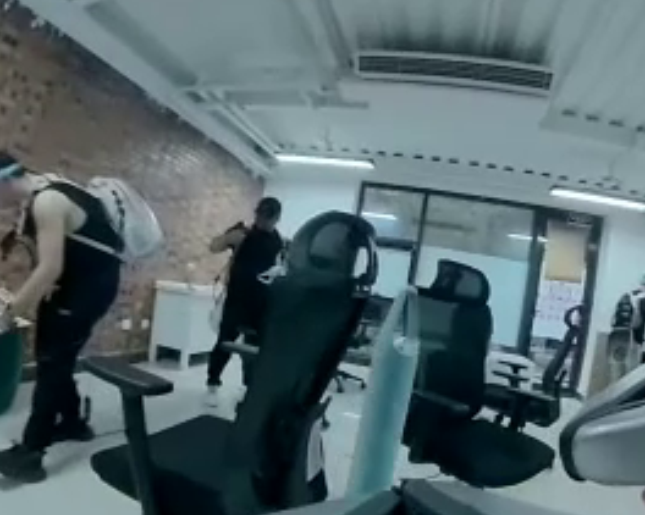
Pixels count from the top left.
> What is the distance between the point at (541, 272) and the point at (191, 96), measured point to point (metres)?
4.45 meters
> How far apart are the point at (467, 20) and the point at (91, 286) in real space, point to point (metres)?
2.68 meters
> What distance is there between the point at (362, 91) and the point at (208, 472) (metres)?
2.78 meters
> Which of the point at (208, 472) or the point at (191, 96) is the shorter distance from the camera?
the point at (208, 472)
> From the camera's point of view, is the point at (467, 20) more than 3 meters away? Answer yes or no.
no
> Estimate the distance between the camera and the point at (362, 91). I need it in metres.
2.83 meters
